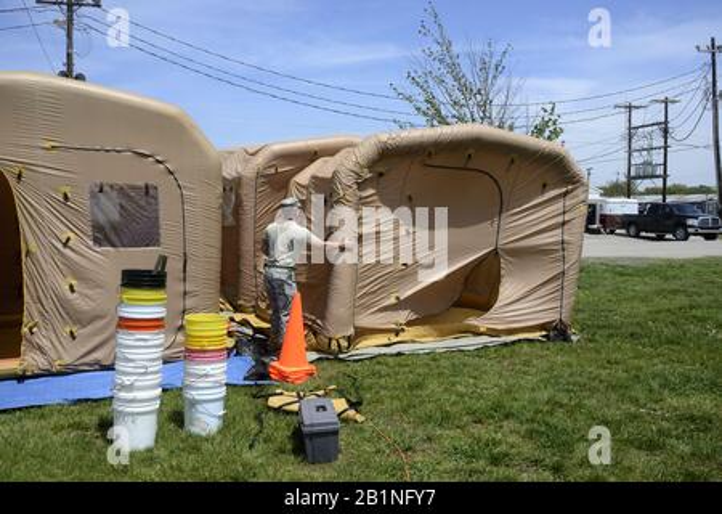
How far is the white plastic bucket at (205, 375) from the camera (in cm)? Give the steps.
Edges: (183, 374), (226, 374)
Real size: about 31.1 cm
Size in pixels = 226 - 183 = 43 px
Focal length: about 740 px
Distance = focal length * real size / size in pixels = 740 * 31.1 / 43 = 535.2 cm
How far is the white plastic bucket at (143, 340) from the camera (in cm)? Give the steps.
Edges: (115, 339), (165, 339)
Real size: about 33.5 cm
Size in pixels = 165 - 115 = 50 px
Distance = focal length * real size / size in pixels = 740 * 33.5 / 50 = 495.8 cm
